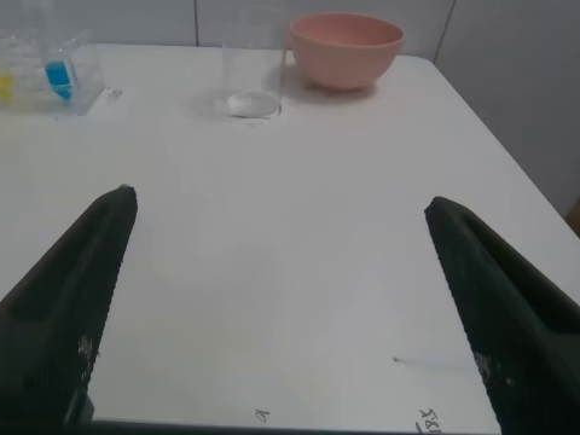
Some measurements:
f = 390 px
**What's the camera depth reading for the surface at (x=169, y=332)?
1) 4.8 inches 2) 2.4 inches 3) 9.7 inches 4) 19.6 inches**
3) 9.7 inches

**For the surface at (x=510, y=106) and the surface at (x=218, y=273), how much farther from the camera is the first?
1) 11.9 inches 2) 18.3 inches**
2) 18.3 inches

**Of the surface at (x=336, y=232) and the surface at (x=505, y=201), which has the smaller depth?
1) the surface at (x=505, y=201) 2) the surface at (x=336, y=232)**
2) the surface at (x=336, y=232)

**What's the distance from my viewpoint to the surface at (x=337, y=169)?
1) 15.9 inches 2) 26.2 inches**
1) 15.9 inches

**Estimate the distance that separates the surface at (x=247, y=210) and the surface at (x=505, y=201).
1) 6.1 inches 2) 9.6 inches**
2) 9.6 inches

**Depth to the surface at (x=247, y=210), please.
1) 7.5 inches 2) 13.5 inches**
2) 13.5 inches

